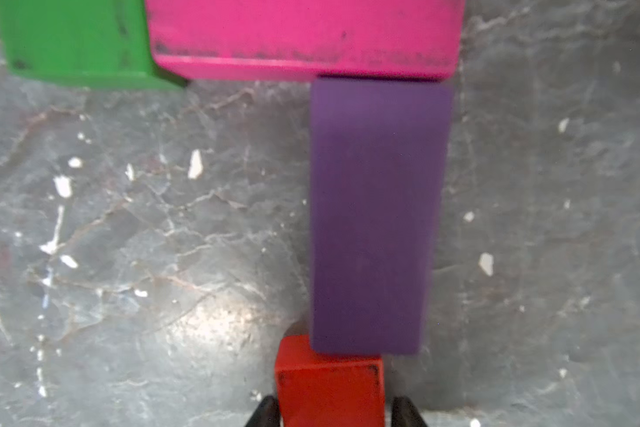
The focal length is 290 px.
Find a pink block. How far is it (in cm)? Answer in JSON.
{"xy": [299, 22], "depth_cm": 5.6}
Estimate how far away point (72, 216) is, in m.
0.081
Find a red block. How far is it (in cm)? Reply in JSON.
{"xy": [330, 423], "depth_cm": 8.3}
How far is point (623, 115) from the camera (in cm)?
7.5
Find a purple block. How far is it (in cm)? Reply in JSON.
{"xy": [372, 215], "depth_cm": 6.6}
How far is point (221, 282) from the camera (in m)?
0.087
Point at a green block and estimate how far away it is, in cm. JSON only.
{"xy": [72, 26], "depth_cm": 5.6}
